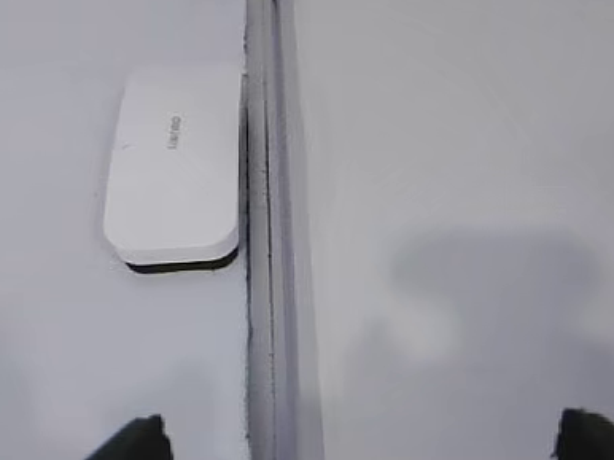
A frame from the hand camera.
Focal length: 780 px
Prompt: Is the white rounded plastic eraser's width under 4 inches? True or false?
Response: true

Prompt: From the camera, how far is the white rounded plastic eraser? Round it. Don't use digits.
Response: fourteen inches

